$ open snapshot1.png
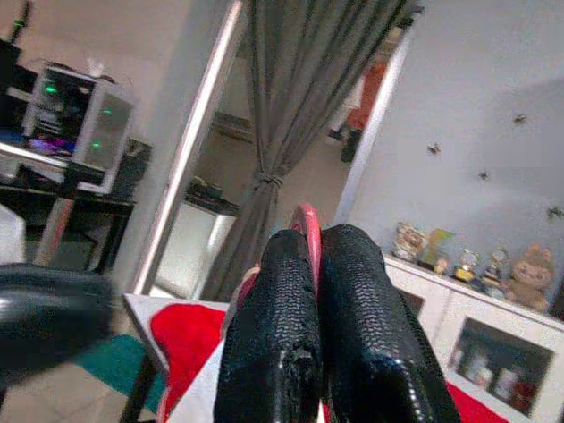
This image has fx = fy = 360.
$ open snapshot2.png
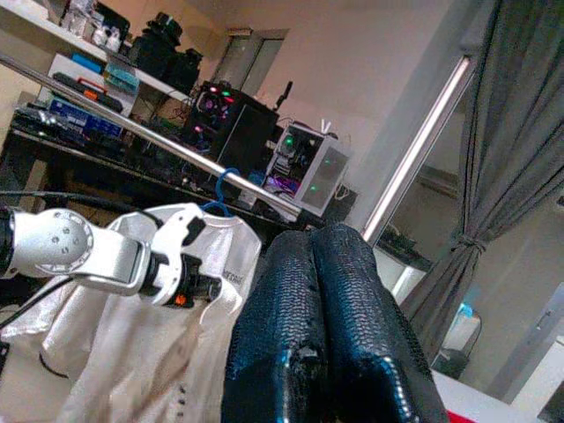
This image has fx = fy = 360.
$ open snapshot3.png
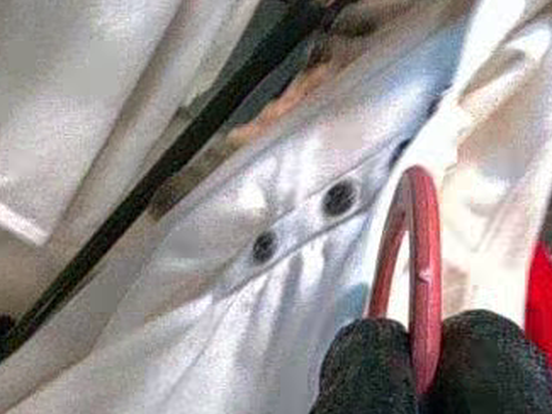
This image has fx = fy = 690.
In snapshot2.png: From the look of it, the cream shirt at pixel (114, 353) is 0.67 meters from the camera.
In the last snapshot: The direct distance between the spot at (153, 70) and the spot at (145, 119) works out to 0.06 meters.
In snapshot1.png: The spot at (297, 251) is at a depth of 0.08 meters.
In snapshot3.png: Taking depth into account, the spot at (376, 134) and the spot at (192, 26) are 0.56 meters apart.
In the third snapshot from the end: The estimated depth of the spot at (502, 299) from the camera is 1.10 meters.
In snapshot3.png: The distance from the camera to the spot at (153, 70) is 0.75 meters.
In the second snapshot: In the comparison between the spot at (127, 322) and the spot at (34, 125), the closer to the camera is the spot at (127, 322).
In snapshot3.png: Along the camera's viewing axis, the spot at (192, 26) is 0.74 meters out.
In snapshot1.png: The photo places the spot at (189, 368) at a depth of 0.49 meters.
